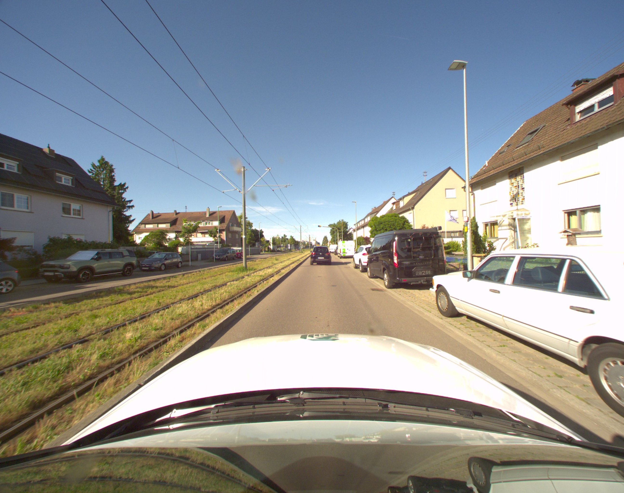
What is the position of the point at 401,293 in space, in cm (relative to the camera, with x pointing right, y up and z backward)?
(274, -153, -749)

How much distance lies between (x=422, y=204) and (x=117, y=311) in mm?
30299

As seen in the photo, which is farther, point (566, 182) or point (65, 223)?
point (65, 223)

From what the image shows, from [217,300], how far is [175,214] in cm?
6713

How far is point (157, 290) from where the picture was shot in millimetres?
9198

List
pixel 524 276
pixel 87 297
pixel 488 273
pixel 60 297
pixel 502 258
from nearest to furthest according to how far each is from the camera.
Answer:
pixel 524 276
pixel 502 258
pixel 488 273
pixel 60 297
pixel 87 297

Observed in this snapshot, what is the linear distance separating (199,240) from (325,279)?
54.2 metres

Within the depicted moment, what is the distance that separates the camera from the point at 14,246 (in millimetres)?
14071

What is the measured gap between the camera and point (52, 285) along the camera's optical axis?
1192 cm

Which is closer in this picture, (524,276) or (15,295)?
(524,276)

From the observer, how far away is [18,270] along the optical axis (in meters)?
10.2

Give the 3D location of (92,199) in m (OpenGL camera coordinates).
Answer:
(-22.25, 4.48, -23.23)

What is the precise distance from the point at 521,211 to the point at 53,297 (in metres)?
22.0

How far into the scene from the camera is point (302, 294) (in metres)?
7.63

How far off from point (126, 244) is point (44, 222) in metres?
11.6

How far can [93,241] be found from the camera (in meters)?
23.5

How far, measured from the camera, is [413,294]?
7184 millimetres

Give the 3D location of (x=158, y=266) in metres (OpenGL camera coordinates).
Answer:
(-12.76, -1.71, -18.89)

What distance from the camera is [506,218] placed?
15109 mm

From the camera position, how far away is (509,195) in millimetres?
14882

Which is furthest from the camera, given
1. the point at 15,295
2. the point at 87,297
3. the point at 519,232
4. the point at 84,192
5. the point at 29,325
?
the point at 84,192

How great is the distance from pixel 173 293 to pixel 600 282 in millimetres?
10022
